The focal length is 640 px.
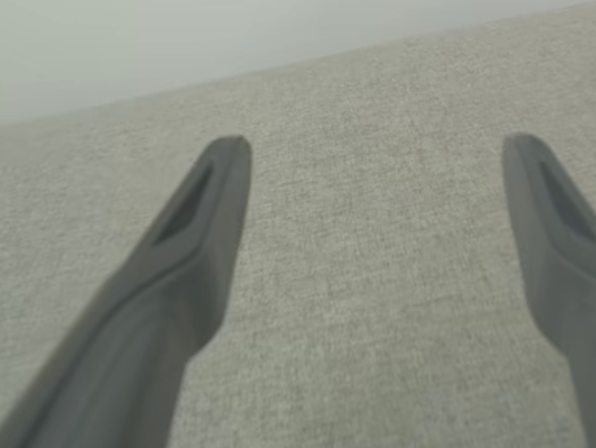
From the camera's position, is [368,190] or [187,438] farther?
[368,190]

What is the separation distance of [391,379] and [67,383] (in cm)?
10.5

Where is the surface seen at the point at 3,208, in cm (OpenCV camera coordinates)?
(-11.9, -0.8, 28.0)

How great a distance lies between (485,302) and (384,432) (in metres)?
0.044

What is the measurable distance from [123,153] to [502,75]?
0.173m

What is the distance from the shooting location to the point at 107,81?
53.0cm

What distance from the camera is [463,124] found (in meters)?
0.240

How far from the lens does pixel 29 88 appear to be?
0.533 meters

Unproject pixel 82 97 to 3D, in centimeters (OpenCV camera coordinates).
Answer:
(-17.4, -10.5, 53.8)

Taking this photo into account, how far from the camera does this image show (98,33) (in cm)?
50.4

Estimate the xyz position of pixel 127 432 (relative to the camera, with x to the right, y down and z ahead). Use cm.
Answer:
(-1.7, 2.1, 7.4)

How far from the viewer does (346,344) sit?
17.7 cm

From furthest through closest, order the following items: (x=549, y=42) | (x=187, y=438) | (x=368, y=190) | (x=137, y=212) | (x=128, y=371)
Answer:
(x=549, y=42) > (x=137, y=212) > (x=368, y=190) > (x=187, y=438) > (x=128, y=371)

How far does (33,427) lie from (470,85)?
234 millimetres

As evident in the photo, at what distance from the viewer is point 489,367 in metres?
0.159

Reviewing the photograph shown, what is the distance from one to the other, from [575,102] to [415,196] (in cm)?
8.0

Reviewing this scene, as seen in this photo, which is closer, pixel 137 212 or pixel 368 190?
pixel 368 190

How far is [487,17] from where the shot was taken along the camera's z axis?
50.1cm

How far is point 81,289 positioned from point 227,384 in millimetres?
72

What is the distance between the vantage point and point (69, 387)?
7.3cm

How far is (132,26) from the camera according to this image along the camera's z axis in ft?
1.641

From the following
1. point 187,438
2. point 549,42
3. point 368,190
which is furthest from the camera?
point 549,42
